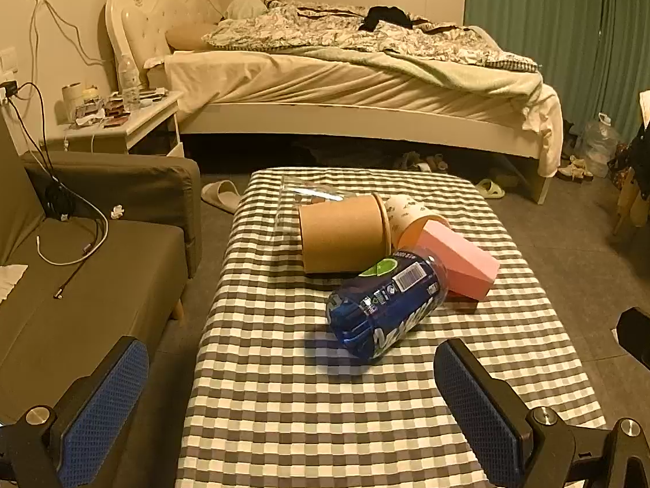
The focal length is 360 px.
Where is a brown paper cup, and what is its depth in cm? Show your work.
Pixel: (343, 237)
Edges: (301, 240), (387, 230)
Size in pixels = sqrt((387 - 301)^2 + (240 - 230)^2) = 87 px
Physical size: about 8.6 cm
Depth = focal length * physical size / size in pixels = 360 * 8.6 / 87 = 35.6 cm
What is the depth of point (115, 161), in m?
0.83
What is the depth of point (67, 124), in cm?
104.9
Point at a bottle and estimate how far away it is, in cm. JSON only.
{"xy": [375, 307], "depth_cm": 27.4}
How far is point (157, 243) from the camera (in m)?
0.78
